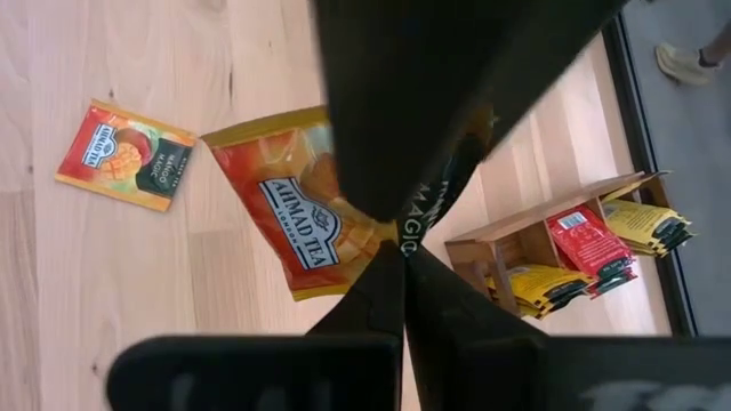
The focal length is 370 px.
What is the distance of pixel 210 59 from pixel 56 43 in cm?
10.6

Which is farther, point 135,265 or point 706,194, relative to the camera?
point 706,194

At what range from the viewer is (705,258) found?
70.07 inches

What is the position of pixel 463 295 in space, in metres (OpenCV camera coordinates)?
(0.020, 0.019, 0.076)

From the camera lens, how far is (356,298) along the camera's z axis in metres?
0.073

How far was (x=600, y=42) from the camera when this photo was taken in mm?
490

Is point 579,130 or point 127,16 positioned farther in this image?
point 579,130

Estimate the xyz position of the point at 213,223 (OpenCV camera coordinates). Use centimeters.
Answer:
(-11.9, 1.6, 29.1)

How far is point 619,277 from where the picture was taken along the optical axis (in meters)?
0.344

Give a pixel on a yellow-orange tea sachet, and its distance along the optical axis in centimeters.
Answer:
(286, 206), 10.7 centimeters

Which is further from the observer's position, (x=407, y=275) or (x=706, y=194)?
(x=706, y=194)

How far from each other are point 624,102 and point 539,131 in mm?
149

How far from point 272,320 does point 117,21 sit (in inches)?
10.49

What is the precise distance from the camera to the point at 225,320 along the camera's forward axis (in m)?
0.282

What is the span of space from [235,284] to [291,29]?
23.3cm

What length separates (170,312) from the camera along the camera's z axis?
10.64 inches

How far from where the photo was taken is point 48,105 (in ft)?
0.871

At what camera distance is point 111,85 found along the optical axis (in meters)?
0.282
